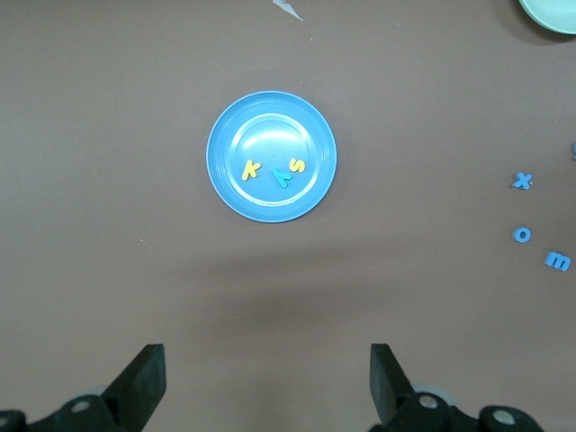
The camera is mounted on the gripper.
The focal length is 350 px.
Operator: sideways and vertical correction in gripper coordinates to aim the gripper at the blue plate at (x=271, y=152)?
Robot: left 21 mm / up 134 mm
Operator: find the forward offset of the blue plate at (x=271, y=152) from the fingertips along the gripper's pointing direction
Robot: approx. 396 mm
